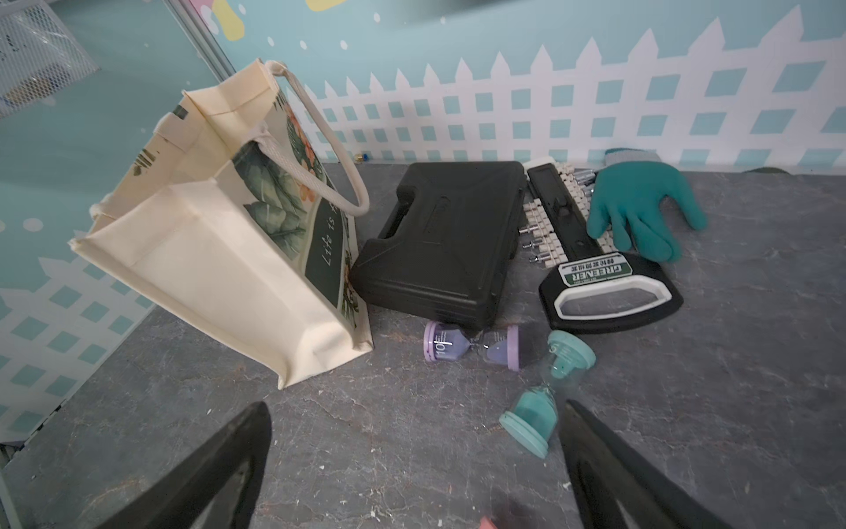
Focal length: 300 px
(1) If the green glove at pixel (632, 186) drifted to the left in the image and the white handle at pixel (269, 146) didn't move, would the two get closer horizontally?
Solution: yes
(2) To help someone find the green glove at pixel (632, 186), should I tell them to look right of the white handle at pixel (269, 146) in the image?
Solution: yes
